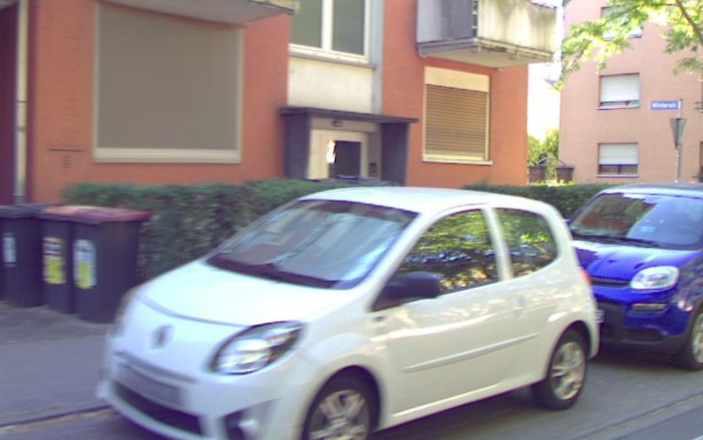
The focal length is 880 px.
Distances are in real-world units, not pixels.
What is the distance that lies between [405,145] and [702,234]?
6984 mm

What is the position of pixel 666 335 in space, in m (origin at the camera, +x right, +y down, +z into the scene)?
(2.54, 0.91, 7.65)

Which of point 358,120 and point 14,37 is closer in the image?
point 14,37

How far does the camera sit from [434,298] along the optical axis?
5.25 meters

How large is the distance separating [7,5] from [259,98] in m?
4.08

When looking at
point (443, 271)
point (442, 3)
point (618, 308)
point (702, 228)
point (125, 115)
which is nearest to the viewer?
point (443, 271)

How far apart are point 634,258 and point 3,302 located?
6231 millimetres

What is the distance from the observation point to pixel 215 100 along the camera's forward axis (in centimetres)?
1251

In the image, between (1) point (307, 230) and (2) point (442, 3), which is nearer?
(1) point (307, 230)

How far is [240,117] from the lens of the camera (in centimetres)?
1269

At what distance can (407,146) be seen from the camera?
1554 centimetres

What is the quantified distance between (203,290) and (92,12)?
23.0 feet

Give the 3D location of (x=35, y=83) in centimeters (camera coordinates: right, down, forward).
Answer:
(-382, -158, 1018)

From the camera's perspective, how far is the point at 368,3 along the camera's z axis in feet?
49.5

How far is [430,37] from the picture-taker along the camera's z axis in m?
15.5

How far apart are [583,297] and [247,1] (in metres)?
6.75

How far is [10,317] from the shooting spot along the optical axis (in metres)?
8.11

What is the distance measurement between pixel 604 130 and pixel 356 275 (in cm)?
3671

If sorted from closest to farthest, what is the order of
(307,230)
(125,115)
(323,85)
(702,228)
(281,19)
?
1. (307,230)
2. (702,228)
3. (125,115)
4. (281,19)
5. (323,85)

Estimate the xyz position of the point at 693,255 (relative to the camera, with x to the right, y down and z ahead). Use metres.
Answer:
(2.86, 0.28, 7.92)

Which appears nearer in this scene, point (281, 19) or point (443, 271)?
point (443, 271)

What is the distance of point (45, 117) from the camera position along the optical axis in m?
10.4

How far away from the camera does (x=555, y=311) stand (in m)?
6.22
